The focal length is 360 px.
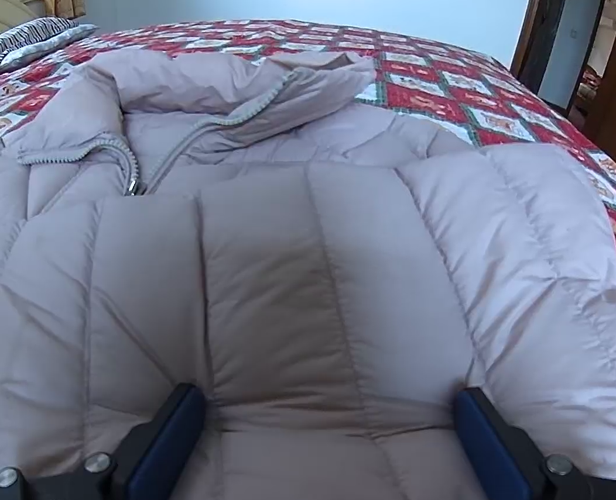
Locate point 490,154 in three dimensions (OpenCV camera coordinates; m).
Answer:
(0.088, -0.049, 0.155)

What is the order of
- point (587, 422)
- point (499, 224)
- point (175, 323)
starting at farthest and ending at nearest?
point (499, 224) > point (175, 323) > point (587, 422)

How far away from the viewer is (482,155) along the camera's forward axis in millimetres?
155

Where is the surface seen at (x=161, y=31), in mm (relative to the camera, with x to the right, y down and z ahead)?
(-442, -671, 872)

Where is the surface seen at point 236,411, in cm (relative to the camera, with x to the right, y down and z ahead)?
(-2.1, 4.5, 9.3)

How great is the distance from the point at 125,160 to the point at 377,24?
201.9 centimetres

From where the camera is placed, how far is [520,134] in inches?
13.94

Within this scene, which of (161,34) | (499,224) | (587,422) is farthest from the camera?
(161,34)

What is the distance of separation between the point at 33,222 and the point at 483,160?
0.715ft

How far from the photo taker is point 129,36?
86.5 cm

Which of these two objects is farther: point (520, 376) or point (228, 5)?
point (228, 5)

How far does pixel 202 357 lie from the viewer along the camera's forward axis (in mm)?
102

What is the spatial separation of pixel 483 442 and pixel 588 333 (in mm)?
57

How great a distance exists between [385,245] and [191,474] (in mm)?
97

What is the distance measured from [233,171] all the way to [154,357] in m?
0.119

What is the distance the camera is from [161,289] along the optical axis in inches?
4.41

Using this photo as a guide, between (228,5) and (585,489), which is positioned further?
(228,5)

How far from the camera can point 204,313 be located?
0.111 meters

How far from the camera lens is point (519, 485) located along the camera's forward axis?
2.15 inches

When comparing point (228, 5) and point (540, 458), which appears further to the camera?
point (228, 5)

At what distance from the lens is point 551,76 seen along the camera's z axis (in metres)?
2.920

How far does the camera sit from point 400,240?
0.420 ft

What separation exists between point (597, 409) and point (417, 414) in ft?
0.189
